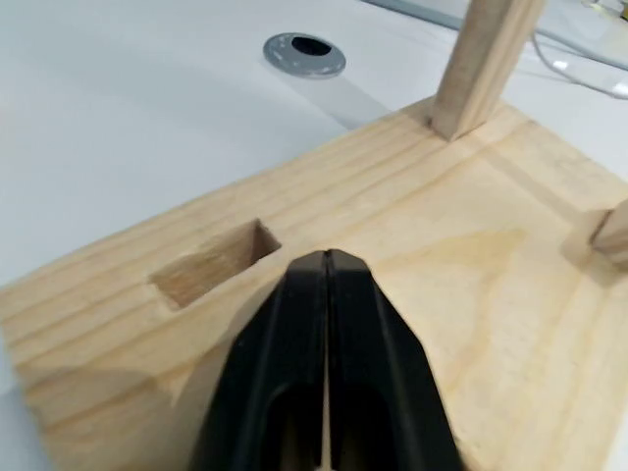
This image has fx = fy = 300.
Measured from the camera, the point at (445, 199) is 13cm away.
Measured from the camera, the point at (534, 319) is 11cm away.
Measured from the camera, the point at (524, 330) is 10cm away.
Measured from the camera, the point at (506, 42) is 13cm away.
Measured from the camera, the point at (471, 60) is 14cm away.
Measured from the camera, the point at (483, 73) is 14cm away.
